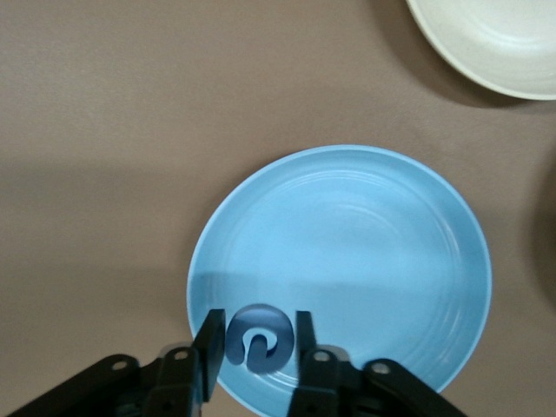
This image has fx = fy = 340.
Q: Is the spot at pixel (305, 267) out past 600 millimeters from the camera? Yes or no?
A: no
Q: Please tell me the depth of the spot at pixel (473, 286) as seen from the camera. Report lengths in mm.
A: 225 millimeters
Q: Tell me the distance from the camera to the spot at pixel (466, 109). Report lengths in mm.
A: 224 millimeters
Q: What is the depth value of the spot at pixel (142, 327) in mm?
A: 241 millimeters
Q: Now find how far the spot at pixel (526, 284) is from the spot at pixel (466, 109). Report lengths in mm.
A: 139 millimeters
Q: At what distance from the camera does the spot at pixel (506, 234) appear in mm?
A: 241 millimeters
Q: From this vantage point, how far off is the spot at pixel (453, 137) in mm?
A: 227 millimeters
